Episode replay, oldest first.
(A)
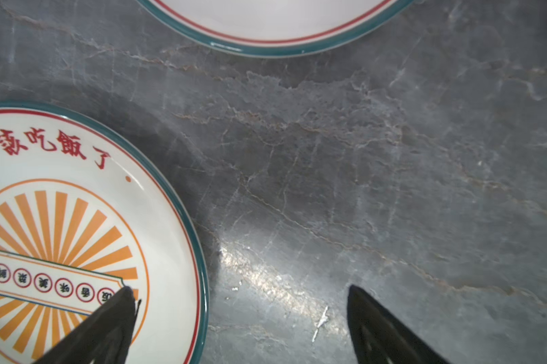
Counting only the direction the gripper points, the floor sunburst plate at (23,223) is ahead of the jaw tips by 55 millimetres.
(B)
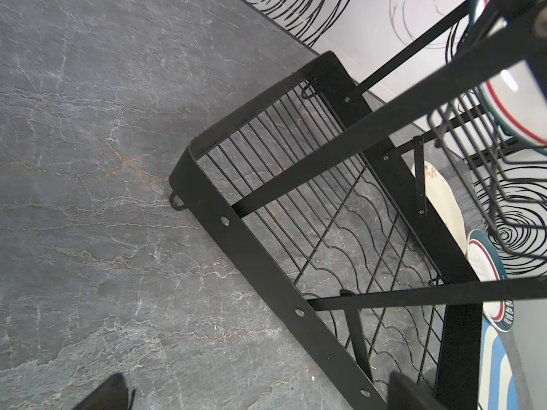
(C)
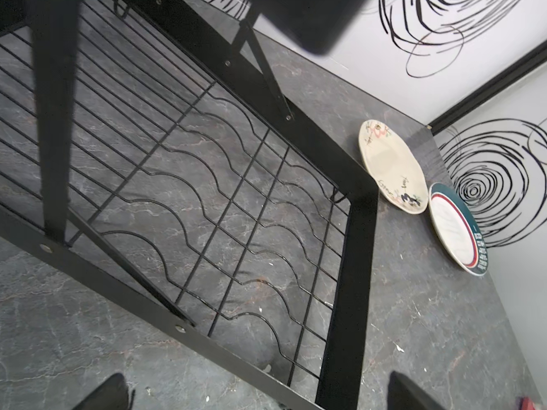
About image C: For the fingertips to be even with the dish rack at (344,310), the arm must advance 169 millimetres.
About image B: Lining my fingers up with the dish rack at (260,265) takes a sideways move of 4 millimetres right.
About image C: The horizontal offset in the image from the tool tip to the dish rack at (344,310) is 95 millimetres right.
